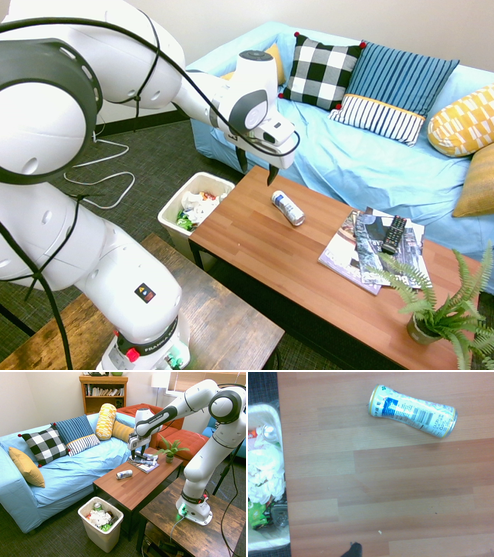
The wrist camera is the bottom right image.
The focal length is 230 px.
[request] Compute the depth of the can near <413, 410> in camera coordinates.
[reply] roughly 15.1 in
